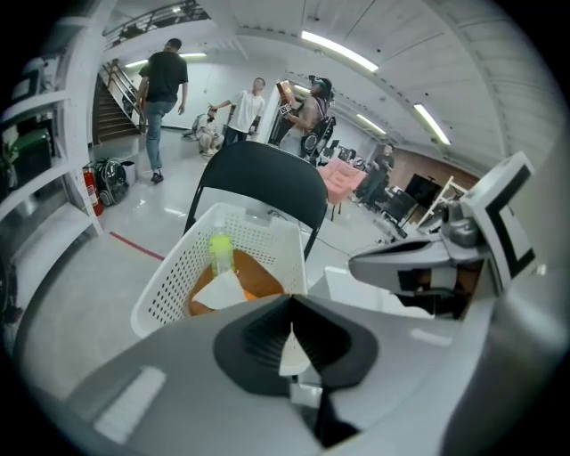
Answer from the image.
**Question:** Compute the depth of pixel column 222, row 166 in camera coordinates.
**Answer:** 0.39m

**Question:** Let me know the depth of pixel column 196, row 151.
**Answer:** 2.37m

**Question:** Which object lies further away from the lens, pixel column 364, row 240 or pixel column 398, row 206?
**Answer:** Pixel column 398, row 206

